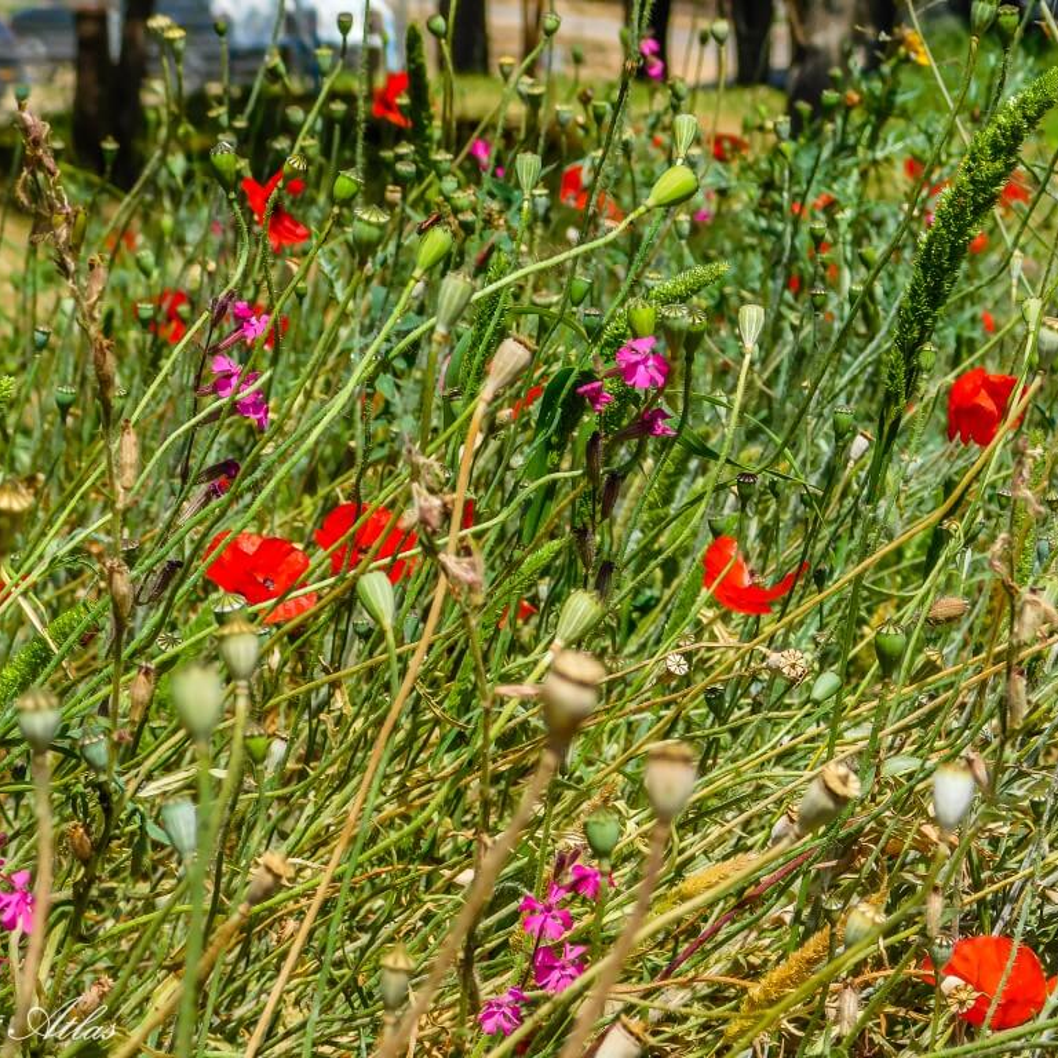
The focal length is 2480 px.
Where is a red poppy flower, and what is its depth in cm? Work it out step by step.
Position in the image: (989, 980)
Edges: (923, 959), (1043, 1003)
Size in the image = √((1043 - 923)² + (1003 - 959)²) = 128 px
Physical size ≈ 3.8 cm
Distance from the camera = focal length · physical size / size in the image = 2480 · 3.8 / 128 = 73.6 cm
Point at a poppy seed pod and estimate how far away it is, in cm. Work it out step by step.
Position in the image: (569, 693)
Edges: (555, 743), (583, 652)
Size in the image = √((583 - 555)² + (743 - 652)²) = 95 px
Physical size ≈ 1.9 cm
Distance from the camera = focal length · physical size / size in the image = 2480 · 1.9 / 95 = 49.6 cm
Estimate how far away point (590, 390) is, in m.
0.78
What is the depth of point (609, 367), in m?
0.79
